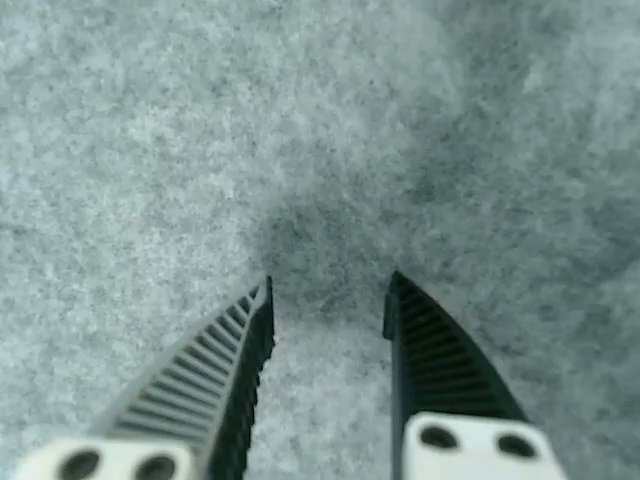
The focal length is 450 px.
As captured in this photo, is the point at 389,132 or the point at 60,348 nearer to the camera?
the point at 389,132

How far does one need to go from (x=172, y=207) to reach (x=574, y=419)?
12.4cm

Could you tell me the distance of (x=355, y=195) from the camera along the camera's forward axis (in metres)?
0.118

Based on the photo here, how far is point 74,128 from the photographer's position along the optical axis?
0.122 m

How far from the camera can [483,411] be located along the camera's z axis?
80mm

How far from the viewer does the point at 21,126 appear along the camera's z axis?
4.86 inches

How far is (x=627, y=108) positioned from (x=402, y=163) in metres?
0.054

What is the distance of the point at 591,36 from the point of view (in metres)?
0.106

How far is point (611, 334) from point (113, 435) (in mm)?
119

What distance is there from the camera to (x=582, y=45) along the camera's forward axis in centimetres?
10.7

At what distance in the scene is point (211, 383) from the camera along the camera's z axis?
88 mm

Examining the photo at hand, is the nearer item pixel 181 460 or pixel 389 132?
pixel 181 460

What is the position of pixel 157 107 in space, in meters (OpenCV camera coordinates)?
(-0.042, -0.035, 0.118)

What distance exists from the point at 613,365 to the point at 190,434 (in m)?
0.108

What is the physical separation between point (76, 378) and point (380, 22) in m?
0.132

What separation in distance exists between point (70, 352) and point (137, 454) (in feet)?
0.269

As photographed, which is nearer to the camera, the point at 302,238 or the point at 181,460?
the point at 181,460

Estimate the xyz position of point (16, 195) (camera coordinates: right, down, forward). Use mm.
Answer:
(-85, -13, 128)

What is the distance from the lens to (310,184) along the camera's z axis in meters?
0.119

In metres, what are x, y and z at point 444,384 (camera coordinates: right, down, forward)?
(0.024, 0.027, 0.086)

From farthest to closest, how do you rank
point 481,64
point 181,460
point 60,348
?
1. point 60,348
2. point 481,64
3. point 181,460

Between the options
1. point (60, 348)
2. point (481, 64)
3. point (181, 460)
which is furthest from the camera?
point (60, 348)

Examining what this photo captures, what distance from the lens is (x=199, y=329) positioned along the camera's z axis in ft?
0.340
